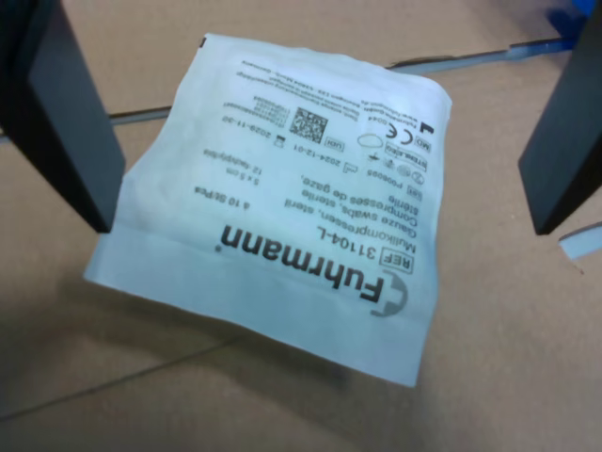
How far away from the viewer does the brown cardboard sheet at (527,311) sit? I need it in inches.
6.3 inches

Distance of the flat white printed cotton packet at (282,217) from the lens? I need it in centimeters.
12.5 centimeters

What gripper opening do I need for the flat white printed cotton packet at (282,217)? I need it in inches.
2.7 inches

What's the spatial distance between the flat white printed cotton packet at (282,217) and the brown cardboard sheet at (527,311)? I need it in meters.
0.078 meters

